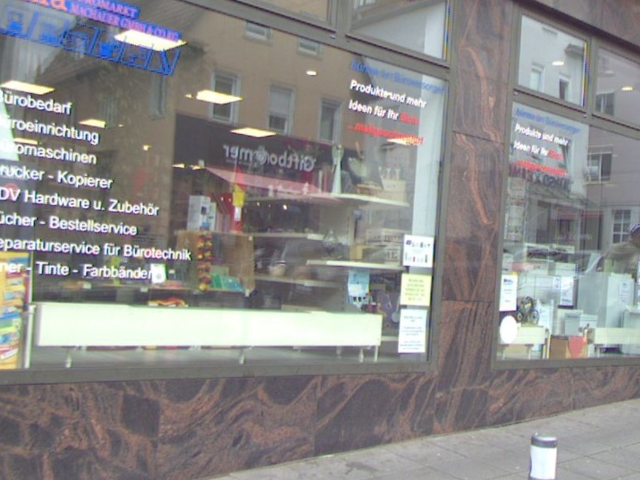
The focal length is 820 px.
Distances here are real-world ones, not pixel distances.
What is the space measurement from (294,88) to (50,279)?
21.6ft

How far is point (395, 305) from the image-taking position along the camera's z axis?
6625mm

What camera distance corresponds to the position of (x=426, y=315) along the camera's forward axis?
5906 mm

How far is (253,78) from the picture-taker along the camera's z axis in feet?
32.9

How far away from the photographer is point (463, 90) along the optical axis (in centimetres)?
607

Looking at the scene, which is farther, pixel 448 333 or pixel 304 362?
pixel 448 333

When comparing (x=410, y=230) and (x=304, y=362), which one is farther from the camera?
(x=410, y=230)

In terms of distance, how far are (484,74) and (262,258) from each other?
2.48 meters

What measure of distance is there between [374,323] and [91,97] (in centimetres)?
308

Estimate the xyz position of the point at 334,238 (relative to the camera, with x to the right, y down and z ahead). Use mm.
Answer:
(118, -11, 6394)

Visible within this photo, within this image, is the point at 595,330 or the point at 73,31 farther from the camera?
the point at 595,330

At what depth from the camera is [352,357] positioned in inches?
227

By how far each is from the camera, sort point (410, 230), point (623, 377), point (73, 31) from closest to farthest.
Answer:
point (73, 31) → point (410, 230) → point (623, 377)

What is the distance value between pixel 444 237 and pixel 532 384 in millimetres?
1542

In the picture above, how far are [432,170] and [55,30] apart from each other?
9.75ft

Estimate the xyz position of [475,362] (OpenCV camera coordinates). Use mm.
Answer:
(1202, 906, 6216)

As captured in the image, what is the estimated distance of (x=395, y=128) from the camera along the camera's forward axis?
5655 millimetres

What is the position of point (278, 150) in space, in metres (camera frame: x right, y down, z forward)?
(-0.76, -1.62, 15.39)

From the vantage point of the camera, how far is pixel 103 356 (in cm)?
486

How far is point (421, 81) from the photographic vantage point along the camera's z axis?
5.84m

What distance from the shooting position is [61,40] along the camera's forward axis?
13.9 feet

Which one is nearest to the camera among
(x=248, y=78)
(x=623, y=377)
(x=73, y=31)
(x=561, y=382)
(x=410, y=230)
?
(x=73, y=31)

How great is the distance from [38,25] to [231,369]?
6.89 feet
